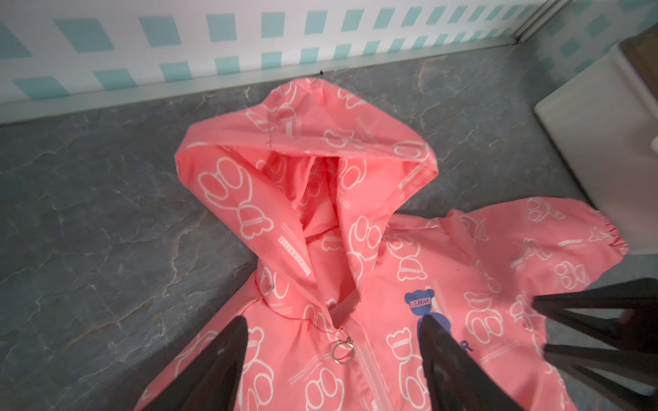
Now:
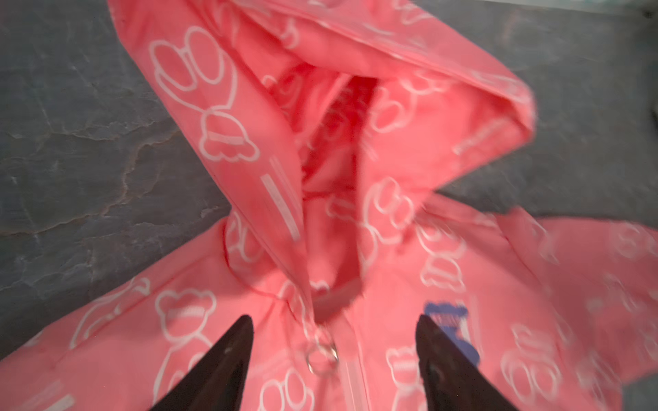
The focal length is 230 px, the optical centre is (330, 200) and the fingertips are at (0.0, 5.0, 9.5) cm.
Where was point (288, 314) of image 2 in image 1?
[312, 328]
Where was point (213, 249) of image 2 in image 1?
[253, 297]
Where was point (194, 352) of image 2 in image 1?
[256, 373]
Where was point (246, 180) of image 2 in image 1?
[269, 244]
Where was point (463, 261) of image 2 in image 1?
[421, 257]
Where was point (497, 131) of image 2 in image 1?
[420, 173]
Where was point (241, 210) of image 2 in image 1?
[268, 265]
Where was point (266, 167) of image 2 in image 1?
[280, 232]
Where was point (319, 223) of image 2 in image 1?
[320, 258]
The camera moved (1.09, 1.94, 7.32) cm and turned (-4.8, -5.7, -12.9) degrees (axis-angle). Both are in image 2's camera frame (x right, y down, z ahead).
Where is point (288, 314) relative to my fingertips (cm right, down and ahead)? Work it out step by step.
Match in image 1: (312, 328)
Lens distortion: small, but non-square pixels can throw off triangulation
Depth ~ 15.7 cm
Right of the camera ~ -2.9 cm
Down from the camera ~ 7.3 cm
Offset = (right, down, depth) - fingertips = (-2.9, 7.3, 15.7) - (0.0, 5.0, 9.5) = (-2.9, 2.3, 6.2) cm
Would closing now pinch that exact spot? no
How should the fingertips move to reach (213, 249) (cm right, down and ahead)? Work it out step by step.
Match in image 1: (253, 297)
Lens distortion: small
Corrected for the turn = (253, 297) rotated by (4.8, 5.7, 12.9) degrees = (263, 257)
Disparity in x = 263 - 213 = 50 px
Pixels from centre = 263 - 330 = -67 px
Depth = (focal length * move right - pixels from centre * move ahead) / disparity = (230 * 1.09 - (-67) * 7.32) / 50 = (250.7 - (-490.44)) / 50 = 741.14 / 50 = 14.8 cm
Right of the camera ~ -7.6 cm
Down from the camera ~ 3.0 cm
Offset = (right, down, depth) - fingertips = (-7.6, 3.0, 14.8) - (0.0, 5.0, 9.5) = (-7.6, -2.0, 5.3) cm
Would closing now pinch that exact spot? no
